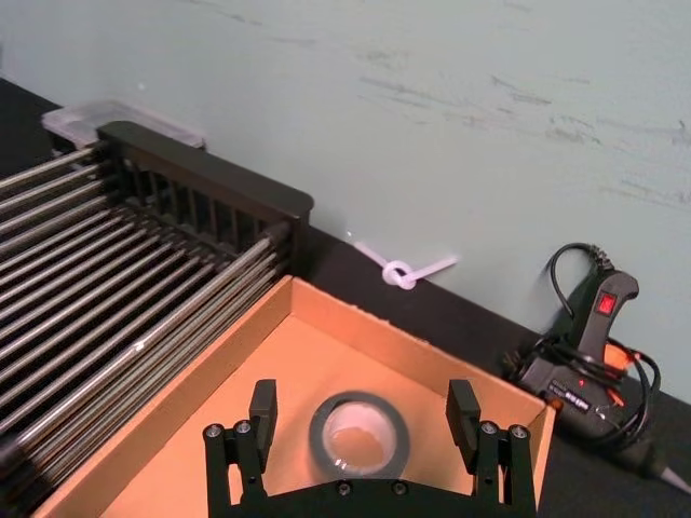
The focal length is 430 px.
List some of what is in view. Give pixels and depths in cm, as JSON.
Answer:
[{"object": "silver tape", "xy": [358, 434], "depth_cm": 27.4}, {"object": "black glue gun", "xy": [588, 345], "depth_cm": 27.2}]

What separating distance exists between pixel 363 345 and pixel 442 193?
0.134 meters

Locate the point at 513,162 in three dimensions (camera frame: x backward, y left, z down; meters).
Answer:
(-0.292, -0.114, -0.071)

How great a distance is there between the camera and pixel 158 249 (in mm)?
368

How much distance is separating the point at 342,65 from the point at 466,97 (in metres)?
0.102

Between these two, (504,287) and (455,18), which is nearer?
(455,18)

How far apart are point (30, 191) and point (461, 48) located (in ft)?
1.111

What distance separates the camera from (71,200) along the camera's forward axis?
14.30 inches

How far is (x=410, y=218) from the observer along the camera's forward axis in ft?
1.206

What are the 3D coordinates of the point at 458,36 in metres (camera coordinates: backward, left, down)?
(-0.270, -0.070, -0.147)

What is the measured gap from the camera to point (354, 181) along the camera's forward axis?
381 mm

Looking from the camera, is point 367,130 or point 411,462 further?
point 367,130

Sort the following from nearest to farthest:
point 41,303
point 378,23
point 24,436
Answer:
point 24,436 < point 378,23 < point 41,303

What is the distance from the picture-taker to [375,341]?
0.309 meters

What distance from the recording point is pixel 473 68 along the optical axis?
0.275m

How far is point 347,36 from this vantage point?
313mm

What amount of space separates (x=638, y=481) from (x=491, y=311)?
0.154 m

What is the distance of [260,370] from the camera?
30.2 centimetres
